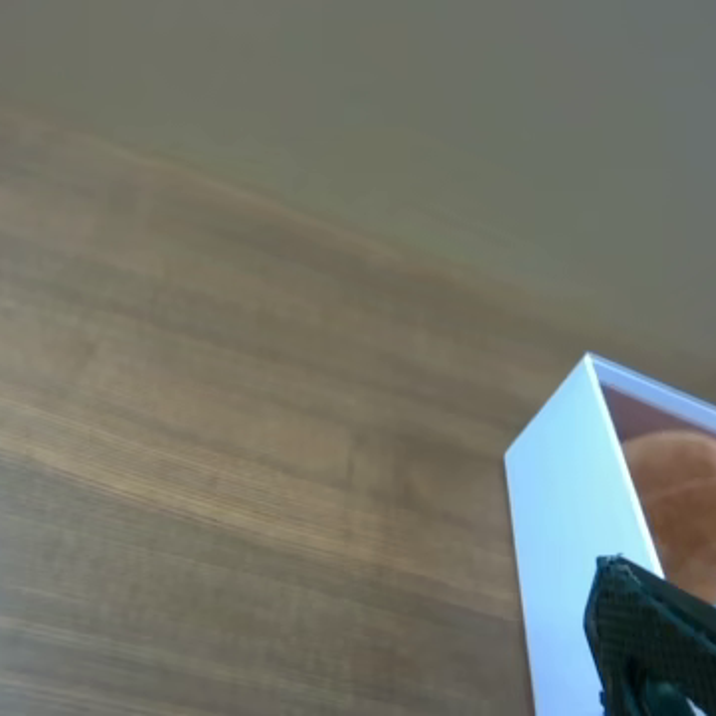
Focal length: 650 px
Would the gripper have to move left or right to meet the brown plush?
right

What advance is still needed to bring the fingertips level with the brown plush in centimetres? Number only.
20.2

